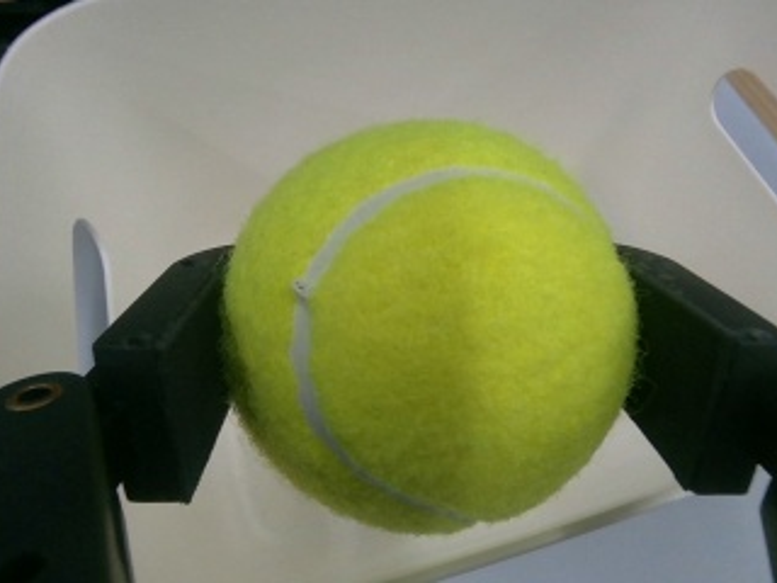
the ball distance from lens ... 7.0 centimetres
